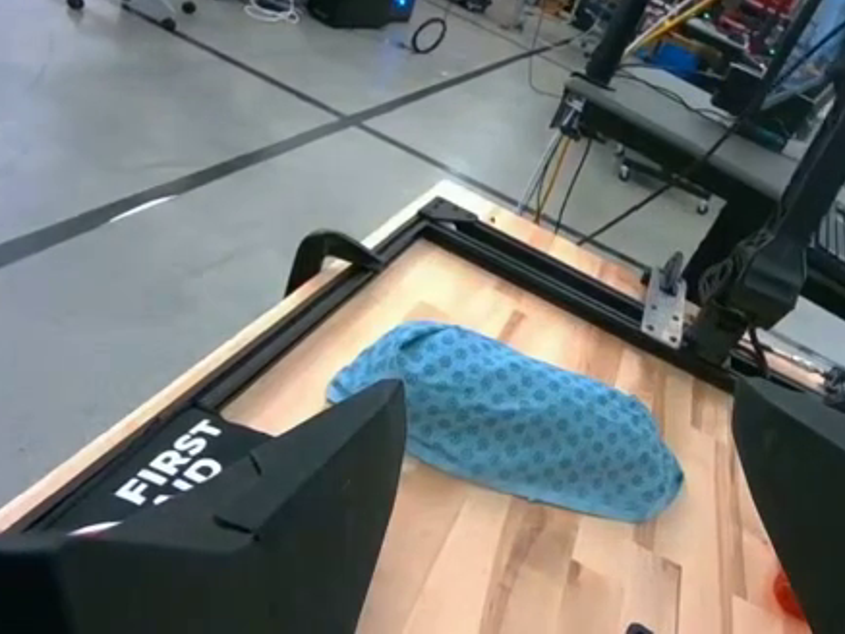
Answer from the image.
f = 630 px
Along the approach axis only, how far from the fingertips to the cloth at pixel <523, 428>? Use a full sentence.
Along where the gripper points, the separation between its tips and the cloth at pixel <523, 428> is 319 millimeters.
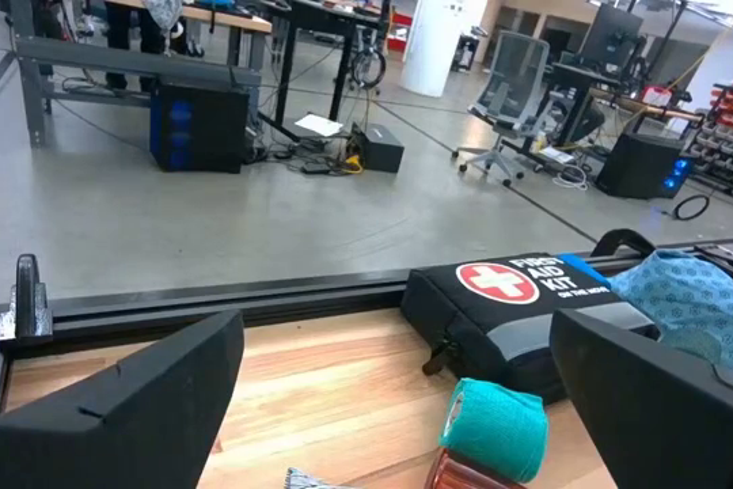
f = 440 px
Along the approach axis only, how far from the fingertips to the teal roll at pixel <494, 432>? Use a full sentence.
Along where the gripper points, the separation between its tips and the teal roll at pixel <494, 432> is 104 millimeters.
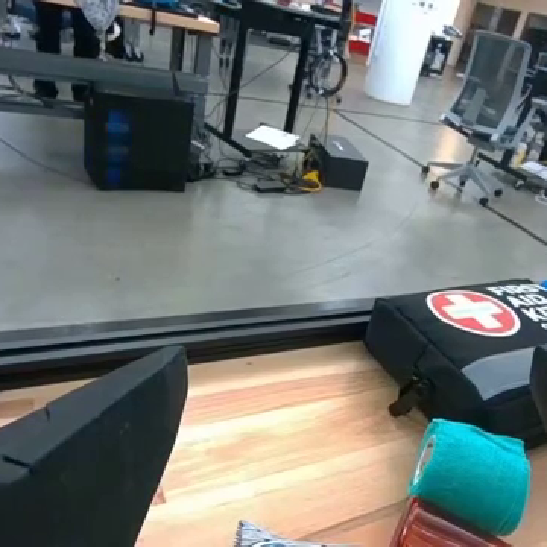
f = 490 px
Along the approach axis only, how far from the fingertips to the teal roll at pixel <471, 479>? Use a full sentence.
Along where the gripper points, the separation between its tips and the teal roll at pixel <471, 479> is 104 millimeters.
